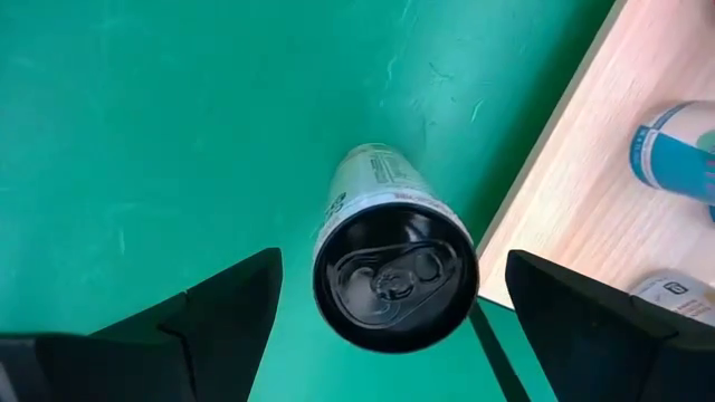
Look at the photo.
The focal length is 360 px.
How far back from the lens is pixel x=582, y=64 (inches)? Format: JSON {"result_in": 8.3}
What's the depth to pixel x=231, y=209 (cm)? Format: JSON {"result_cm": 26.5}
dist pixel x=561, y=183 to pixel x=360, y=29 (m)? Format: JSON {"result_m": 0.163}
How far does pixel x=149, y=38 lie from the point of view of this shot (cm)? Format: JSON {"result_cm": 23.2}
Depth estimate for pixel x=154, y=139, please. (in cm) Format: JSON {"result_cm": 24.9}
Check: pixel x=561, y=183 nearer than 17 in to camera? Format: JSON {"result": true}
